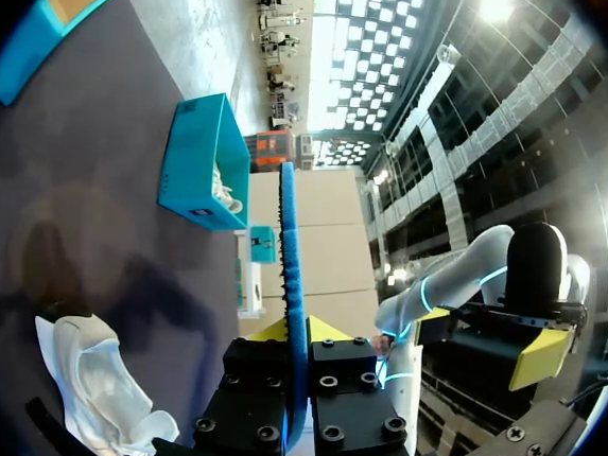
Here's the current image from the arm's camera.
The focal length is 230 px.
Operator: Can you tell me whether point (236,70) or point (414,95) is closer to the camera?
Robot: point (236,70)
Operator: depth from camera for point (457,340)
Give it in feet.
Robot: 13.4
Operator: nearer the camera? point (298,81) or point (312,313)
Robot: point (312,313)
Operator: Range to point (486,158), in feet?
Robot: 12.2
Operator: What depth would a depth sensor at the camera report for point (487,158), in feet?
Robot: 12.2
